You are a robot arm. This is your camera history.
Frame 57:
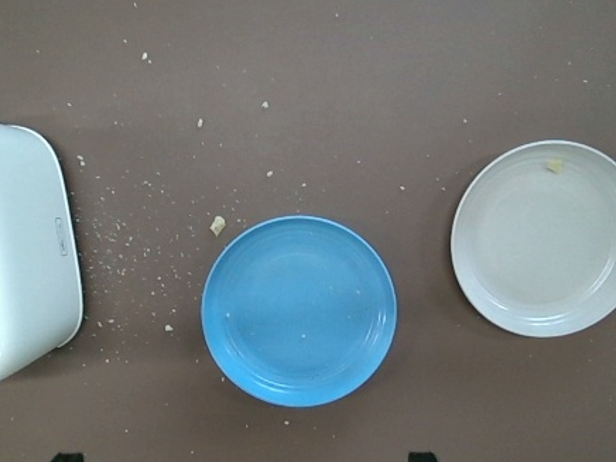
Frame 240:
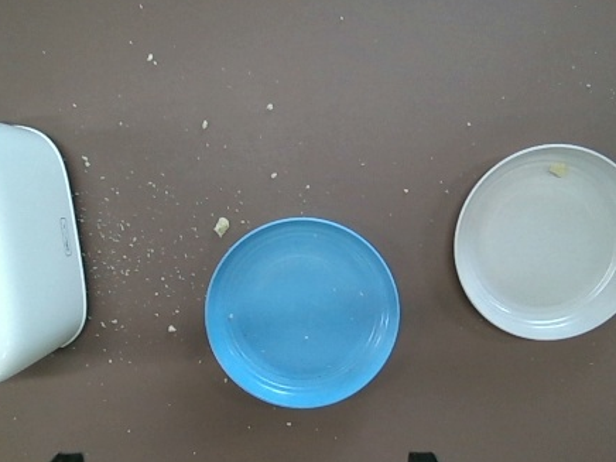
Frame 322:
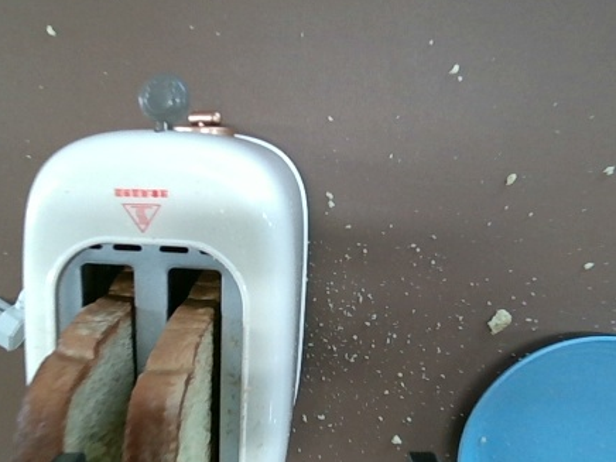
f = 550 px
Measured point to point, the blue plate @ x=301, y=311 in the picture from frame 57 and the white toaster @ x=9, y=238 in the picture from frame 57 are 28.4 centimetres apart.
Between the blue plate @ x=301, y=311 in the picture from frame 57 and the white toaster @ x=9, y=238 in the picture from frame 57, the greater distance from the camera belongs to the blue plate.
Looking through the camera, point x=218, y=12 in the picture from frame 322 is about 38.7 centimetres away.
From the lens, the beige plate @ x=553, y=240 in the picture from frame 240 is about 57.1 centimetres away.
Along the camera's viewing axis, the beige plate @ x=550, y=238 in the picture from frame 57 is 56.9 centimetres out.
